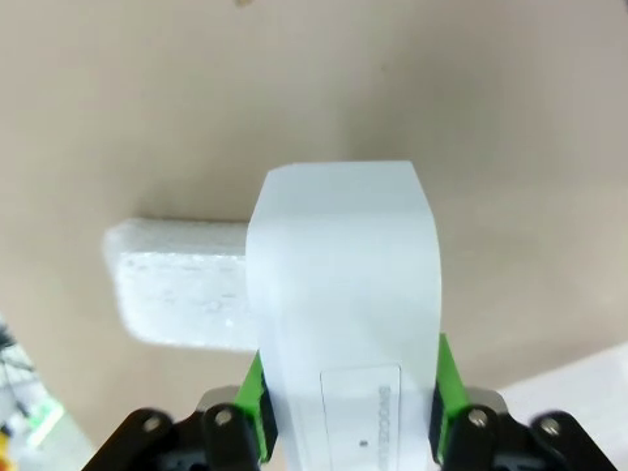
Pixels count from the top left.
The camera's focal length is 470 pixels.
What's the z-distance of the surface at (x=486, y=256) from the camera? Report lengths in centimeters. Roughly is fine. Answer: 32 cm.
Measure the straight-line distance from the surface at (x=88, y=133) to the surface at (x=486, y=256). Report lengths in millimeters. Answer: 305 mm.
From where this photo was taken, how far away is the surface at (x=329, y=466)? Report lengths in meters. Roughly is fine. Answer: 0.13 m.
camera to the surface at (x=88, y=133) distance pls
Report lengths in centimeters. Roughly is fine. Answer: 32 cm.
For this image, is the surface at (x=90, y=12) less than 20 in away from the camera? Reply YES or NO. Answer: YES.
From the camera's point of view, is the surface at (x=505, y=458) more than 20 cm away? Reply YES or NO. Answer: NO.
